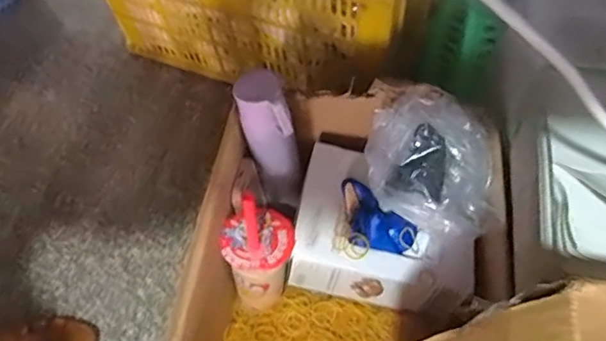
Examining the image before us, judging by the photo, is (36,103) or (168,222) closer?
(168,222)

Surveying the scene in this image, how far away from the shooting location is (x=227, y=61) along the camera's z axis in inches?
37.01

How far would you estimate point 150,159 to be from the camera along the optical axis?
89.8 cm

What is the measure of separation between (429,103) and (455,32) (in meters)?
0.386

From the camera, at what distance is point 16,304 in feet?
2.482

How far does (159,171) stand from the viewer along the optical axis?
34.70 inches

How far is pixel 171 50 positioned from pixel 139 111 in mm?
144

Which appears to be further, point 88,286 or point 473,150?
point 88,286

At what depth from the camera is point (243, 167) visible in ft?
2.149

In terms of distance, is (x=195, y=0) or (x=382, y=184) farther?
(x=195, y=0)

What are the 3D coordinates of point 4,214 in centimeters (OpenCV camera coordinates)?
(-51.1, 7.5, 84.7)

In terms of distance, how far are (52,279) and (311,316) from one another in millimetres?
432

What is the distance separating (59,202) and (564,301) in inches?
32.32

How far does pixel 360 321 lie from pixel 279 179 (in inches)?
8.90

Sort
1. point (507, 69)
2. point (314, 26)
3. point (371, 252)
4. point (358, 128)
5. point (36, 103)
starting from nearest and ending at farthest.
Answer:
point (507, 69) → point (371, 252) → point (358, 128) → point (314, 26) → point (36, 103)

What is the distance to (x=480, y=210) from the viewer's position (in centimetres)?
53.5

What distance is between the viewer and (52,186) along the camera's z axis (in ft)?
2.864

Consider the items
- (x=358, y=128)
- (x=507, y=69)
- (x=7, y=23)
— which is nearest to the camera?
(x=507, y=69)

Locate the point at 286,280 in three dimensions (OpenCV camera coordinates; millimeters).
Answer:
(-22, 146, 659)

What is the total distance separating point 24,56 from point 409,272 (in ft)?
3.080

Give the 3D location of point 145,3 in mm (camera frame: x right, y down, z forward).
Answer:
(-282, -299, 886)

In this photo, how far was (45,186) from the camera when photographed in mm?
874

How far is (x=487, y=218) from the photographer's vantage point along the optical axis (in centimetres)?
53.0
